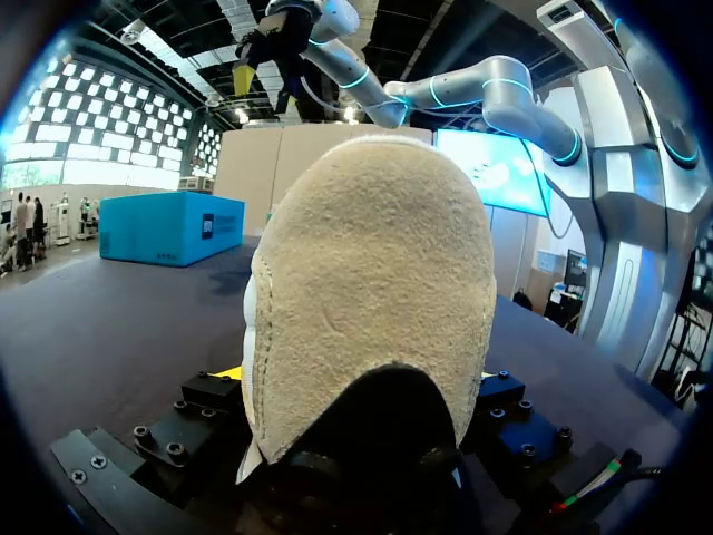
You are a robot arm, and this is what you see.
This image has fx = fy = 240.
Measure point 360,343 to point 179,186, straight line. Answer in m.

4.71 meters

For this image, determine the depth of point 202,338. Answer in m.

0.17 meters

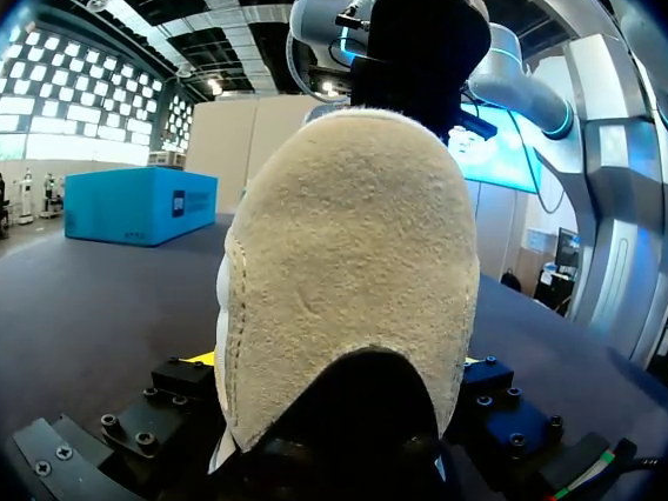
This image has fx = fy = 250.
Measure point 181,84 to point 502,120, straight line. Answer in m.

6.81 meters

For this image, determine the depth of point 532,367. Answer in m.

0.14 meters

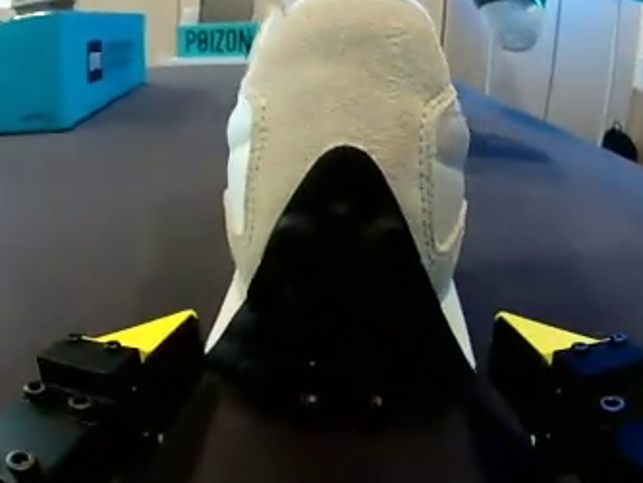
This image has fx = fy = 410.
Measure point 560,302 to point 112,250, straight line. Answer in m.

0.23 meters

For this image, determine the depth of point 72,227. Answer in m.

0.22 meters

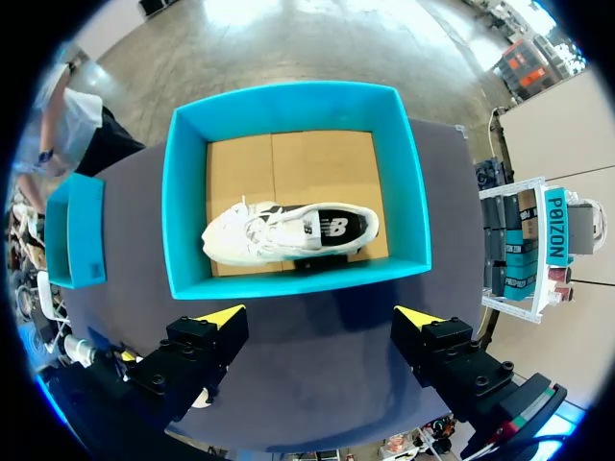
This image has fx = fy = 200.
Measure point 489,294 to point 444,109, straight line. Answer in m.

1.64 meters

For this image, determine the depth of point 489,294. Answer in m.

1.08 meters

